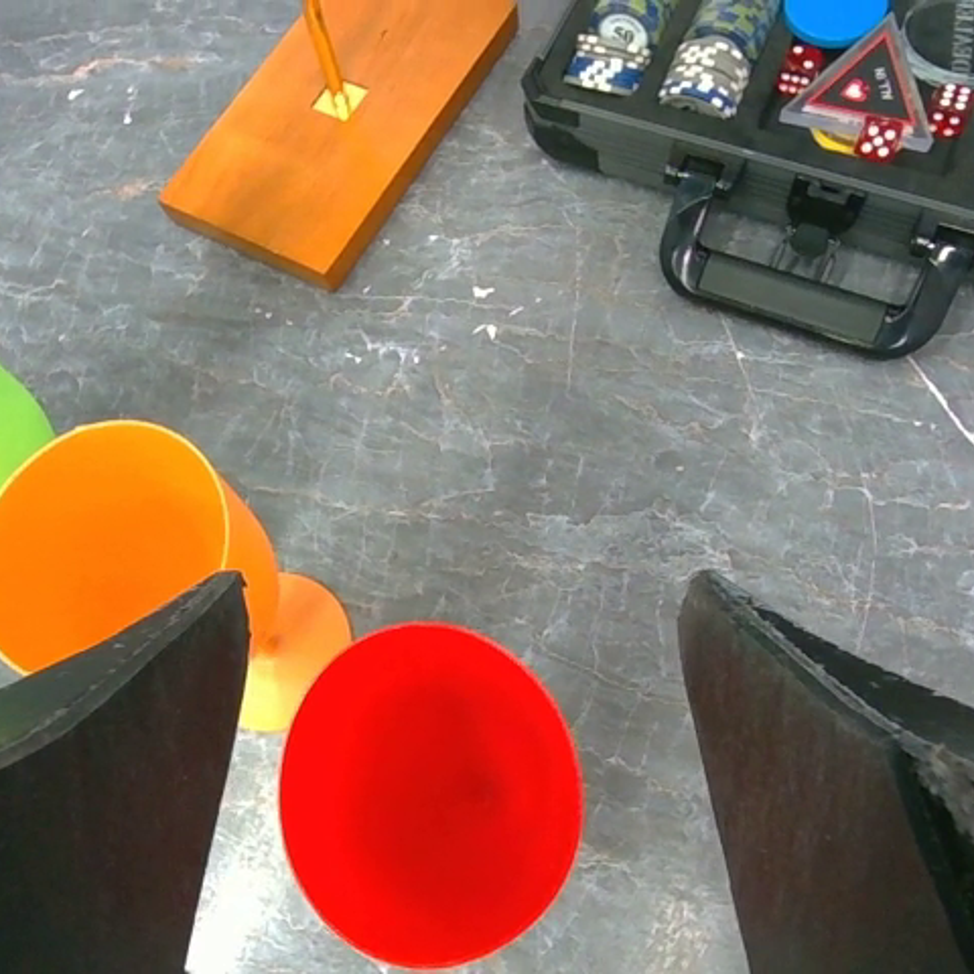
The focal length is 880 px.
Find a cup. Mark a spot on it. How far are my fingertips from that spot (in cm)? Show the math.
Where the fingertips would meet: pixel (463, 589), depth ≈ 15.0 cm
Cup: pixel (431, 792), depth ≈ 25.3 cm
Ahead = object depth − fingertip depth = 25.3 − 15.0 = 10.3 cm
Right of the fingertips ≈ -1.0 cm
Down from the fingertips ≈ 7.0 cm
Distance = √(ahead² + right² + down²) = √(10.3² + (-1.0)² + 7.0²) = 12.5 cm
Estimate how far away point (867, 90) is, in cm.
42.3
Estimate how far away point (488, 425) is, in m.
0.444
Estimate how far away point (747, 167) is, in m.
0.425
